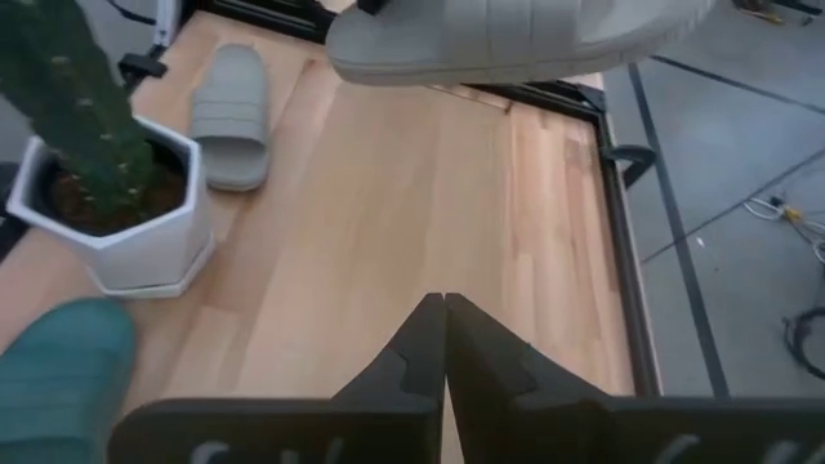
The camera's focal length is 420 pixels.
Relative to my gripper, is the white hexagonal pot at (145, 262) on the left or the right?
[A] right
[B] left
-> B
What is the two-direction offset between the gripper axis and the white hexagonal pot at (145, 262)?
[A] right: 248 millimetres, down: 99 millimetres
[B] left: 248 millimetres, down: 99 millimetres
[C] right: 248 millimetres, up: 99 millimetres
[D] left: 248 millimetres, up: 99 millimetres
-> B
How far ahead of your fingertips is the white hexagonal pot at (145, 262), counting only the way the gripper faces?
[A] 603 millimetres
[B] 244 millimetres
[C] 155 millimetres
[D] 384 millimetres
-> B
